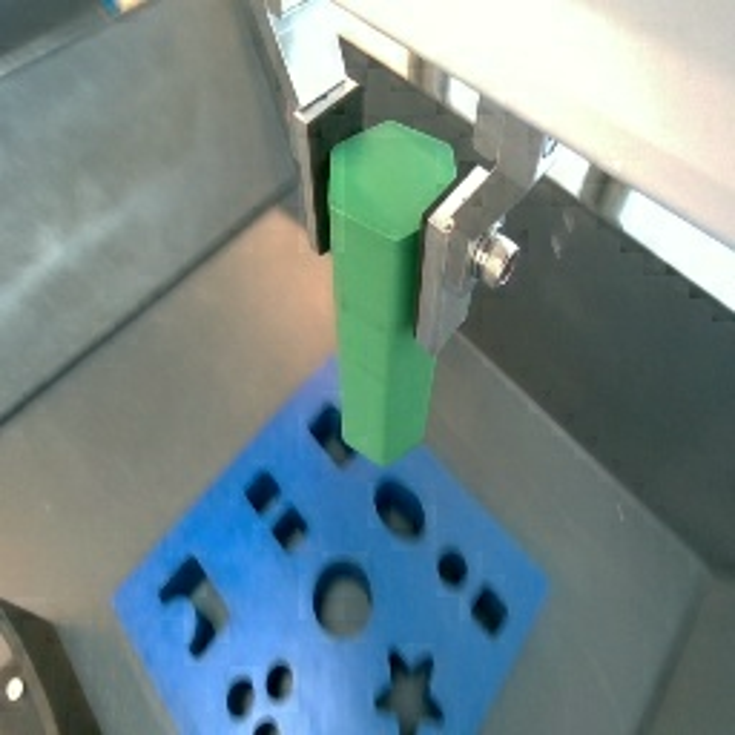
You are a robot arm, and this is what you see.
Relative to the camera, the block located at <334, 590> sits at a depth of 375mm.
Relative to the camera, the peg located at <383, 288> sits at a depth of 125mm.
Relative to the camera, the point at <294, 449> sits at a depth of 378mm.
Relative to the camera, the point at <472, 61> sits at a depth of 76mm.
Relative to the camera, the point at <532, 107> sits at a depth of 73mm.
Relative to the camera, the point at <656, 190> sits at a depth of 66mm.
